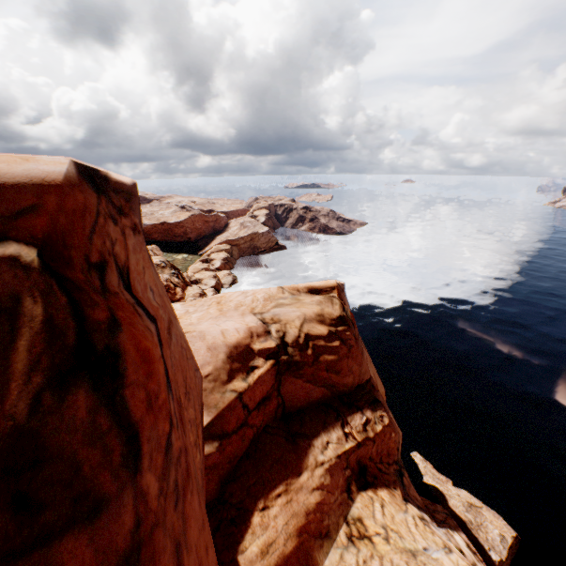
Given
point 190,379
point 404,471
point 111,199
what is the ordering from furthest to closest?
1. point 404,471
2. point 190,379
3. point 111,199

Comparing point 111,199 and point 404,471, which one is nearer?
point 111,199

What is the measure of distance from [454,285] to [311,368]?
65.3 meters

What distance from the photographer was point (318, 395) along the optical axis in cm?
1673

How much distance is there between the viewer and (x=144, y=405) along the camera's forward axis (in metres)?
3.02

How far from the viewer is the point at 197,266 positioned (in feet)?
244

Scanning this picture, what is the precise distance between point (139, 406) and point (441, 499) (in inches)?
1228

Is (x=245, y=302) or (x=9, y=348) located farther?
(x=245, y=302)

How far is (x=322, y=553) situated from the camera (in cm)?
1161

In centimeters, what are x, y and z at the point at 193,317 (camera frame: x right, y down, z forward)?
(-525, 208, 1781)

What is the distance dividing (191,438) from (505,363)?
51.2m

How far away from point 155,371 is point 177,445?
104cm

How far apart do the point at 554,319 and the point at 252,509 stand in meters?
66.7

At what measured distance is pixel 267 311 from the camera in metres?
18.8

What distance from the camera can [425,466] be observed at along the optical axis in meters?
29.0

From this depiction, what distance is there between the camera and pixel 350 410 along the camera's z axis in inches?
646

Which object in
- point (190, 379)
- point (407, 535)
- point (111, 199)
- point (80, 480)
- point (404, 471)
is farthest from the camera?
point (404, 471)

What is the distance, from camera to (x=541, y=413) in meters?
34.9

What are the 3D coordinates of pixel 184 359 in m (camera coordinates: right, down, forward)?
(-2.25, 1.77, 6.90)

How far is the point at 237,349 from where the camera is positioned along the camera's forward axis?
15.0 m

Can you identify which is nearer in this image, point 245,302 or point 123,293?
point 123,293

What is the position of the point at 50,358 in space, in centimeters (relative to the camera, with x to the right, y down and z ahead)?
(-179, 58, 234)

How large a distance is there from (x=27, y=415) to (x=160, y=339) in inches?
96.7
